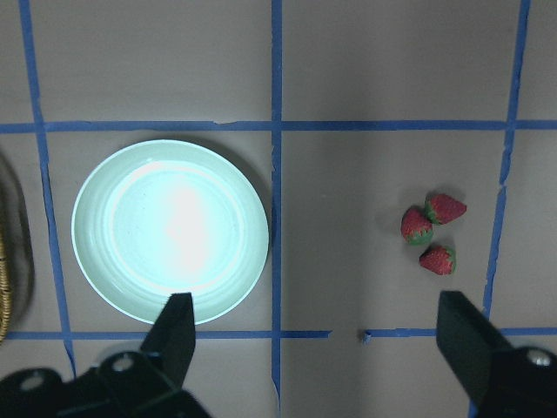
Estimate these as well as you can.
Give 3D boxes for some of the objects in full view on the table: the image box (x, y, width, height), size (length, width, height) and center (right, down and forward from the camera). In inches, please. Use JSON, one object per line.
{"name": "red strawberry", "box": [426, 193, 40, 32], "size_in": [1.4, 1.0, 1.1], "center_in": [6.6, -0.1, 16.3]}
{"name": "red strawberry", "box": [400, 207, 33, 38], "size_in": [1.2, 1.1, 1.2], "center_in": [5.5, 0.6, 16.5]}
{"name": "red strawberry", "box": [419, 246, 37, 29], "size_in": [1.4, 1.0, 1.2], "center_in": [6.7, 2.0, 16.9]}

